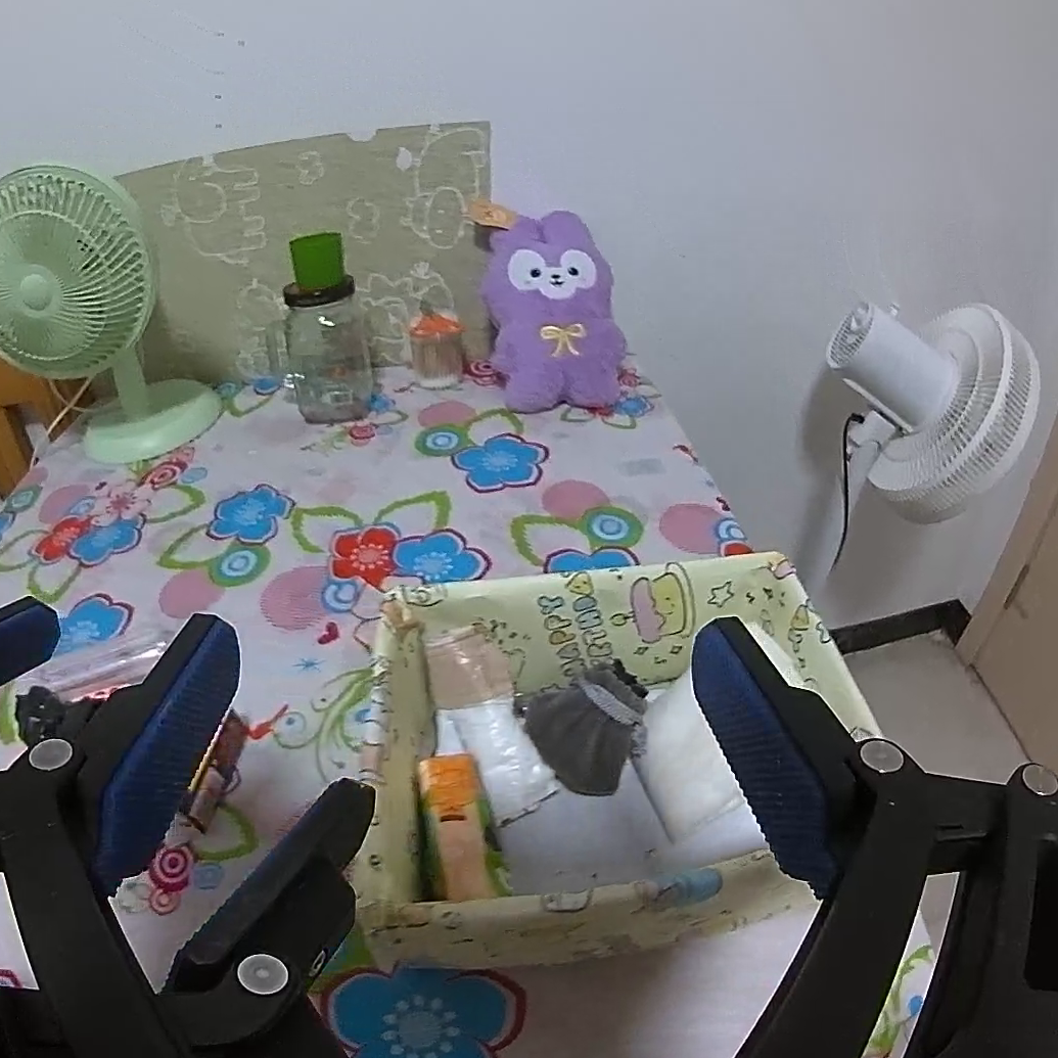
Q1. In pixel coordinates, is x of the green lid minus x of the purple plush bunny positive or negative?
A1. negative

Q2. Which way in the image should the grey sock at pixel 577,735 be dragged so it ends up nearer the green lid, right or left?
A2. left

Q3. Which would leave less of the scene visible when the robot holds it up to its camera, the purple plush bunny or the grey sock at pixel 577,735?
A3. the purple plush bunny

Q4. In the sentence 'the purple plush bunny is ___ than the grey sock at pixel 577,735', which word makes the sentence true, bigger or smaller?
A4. bigger

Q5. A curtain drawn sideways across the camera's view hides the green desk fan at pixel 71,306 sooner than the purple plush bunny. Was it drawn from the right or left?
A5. left

